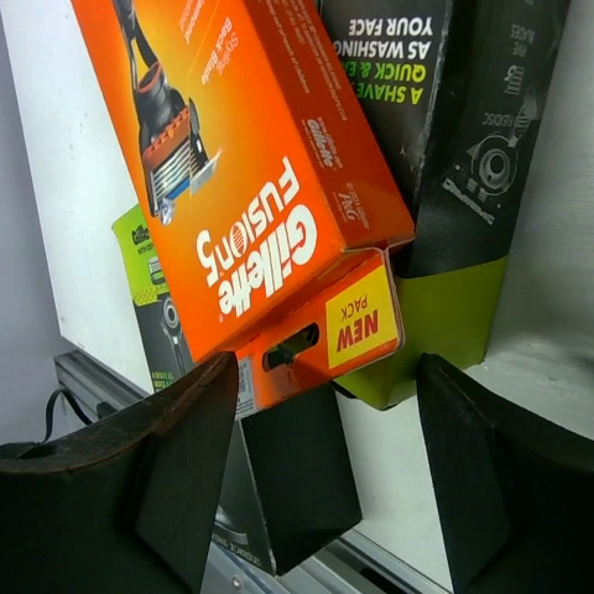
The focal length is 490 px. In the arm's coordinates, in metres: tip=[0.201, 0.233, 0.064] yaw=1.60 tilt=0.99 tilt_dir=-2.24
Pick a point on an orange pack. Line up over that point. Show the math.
Orange pack: at (276, 213)
Where the gripper would land: (318, 356)
Gap right in the picture ≈ 0.007 m (measured in the arm's xy plane; from this camera angle, the point appears left of the landing spot)
Gap up in the picture ≈ 0.046 m
Picture right, in the arm's axes = (cos(yaw), sin(yaw)) = (cos(1.60), sin(1.60)) = (-0.029, 1.000)
Picture up, in the arm's axes = (-sin(yaw), cos(yaw)) = (-1.000, -0.029)
Move = gap right · picture right + gap up · picture up = 0.007 · (-0.029, 1.000) + 0.046 · (-1.000, -0.029) = (-0.046, 0.006) m
Goal = tip + move = (0.201, 0.233) + (-0.046, 0.006) = (0.155, 0.239) m
Length of the move = √((-0.046)² + 0.006²) = 0.046 m
Lined up to begin with (within 0.02 m)? 0.046 ≥ 0.02, so no
